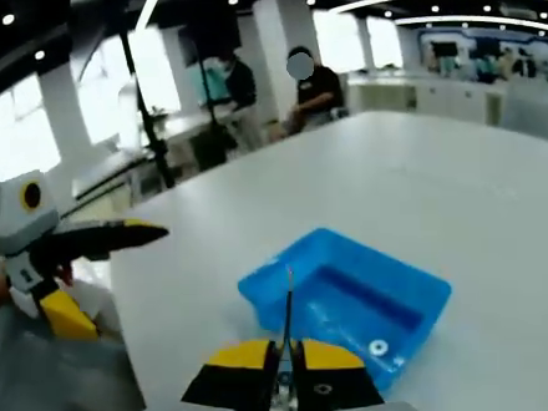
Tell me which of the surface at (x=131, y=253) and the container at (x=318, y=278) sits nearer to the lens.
The container at (x=318, y=278).
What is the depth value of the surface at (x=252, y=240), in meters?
~0.410 m.
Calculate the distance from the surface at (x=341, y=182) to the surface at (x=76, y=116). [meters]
~4.171 m.
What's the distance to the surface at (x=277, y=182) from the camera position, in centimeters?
~59.0 cm.
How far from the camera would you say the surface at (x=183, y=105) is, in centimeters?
~384.9 cm.
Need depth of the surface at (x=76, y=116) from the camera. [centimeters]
~298.5 cm.
